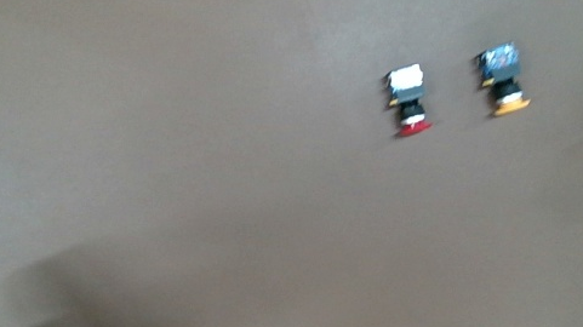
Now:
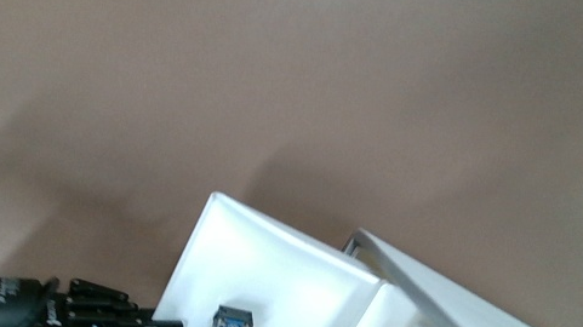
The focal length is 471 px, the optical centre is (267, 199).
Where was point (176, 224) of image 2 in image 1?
[68, 324]
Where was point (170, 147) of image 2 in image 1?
[82, 267]
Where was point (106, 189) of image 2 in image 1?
[24, 280]
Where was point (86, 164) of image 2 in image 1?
[16, 257]
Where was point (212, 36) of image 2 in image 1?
[138, 201]
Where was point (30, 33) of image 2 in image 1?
[6, 152]
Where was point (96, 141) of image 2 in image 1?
[29, 244]
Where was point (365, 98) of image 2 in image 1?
[238, 284]
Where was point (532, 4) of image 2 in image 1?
[386, 260]
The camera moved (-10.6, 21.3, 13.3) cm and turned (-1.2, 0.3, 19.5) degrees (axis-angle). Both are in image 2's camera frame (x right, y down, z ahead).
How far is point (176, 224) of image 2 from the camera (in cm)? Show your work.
Same point in image 1: (68, 324)
Lens distortion: small
Without the rotation = (68, 324) rotated by (1.2, -0.3, -19.5) degrees = (118, 373)
Shift in y = 373 - 224 = 149 px
Pixels from centre = 373 - 199 = 174 px
Depth = (focal length * move down - pixels from centre * move ahead) / shift = (471 * 21.3 - 174 * 13.3) / 149 = (10032.3 - 2314.2) / 149 = 7718.1 / 149 = 51.8 cm
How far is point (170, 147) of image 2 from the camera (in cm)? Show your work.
Same point in image 1: (82, 267)
Lens distortion: small
Without the rotation = (82, 267) rotated by (1.2, -0.3, -19.5) degrees = (112, 315)
Shift in y = 315 - 147 = 168 px
Pixels from centre = 315 - 199 = 116 px
Depth = (focal length * move down - pixels from centre * move ahead) / shift = (471 * 21.3 - 116 * 13.3) / 168 = (10032.3 - 1542.8) / 168 = 8489.5 / 168 = 50.5 cm
